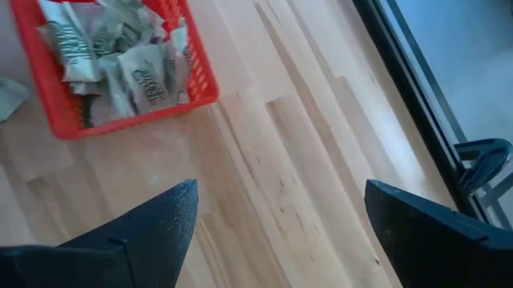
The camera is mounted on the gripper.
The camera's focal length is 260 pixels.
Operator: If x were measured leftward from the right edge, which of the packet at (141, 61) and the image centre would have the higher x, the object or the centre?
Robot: the object
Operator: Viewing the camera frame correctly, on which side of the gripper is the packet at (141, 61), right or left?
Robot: left
